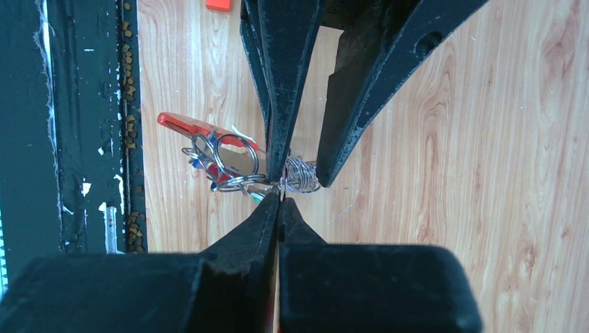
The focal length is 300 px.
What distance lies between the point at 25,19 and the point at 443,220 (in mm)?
539

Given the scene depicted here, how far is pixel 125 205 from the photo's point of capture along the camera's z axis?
1.104ft

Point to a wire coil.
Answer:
(302, 177)

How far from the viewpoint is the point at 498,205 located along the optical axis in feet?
1.428

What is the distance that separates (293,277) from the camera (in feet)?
0.105

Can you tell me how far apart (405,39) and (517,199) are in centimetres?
47.1

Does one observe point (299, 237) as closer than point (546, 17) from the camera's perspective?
Yes

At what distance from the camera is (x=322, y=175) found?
0.470ft

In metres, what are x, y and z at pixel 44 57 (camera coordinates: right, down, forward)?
(-0.246, -0.106, 0.294)

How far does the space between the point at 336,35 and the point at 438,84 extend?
152mm

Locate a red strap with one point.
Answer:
(187, 125)

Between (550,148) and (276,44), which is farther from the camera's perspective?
(550,148)

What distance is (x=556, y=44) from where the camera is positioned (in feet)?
1.364

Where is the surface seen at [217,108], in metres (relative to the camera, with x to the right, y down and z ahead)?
(-0.084, -0.064, 0.338)

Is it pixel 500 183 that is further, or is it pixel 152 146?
pixel 500 183

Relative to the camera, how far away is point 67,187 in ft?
1.040

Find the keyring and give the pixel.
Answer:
(233, 166)

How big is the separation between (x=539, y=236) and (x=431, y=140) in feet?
0.831

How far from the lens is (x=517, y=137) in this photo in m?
0.425

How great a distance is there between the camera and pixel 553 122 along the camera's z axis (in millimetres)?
434
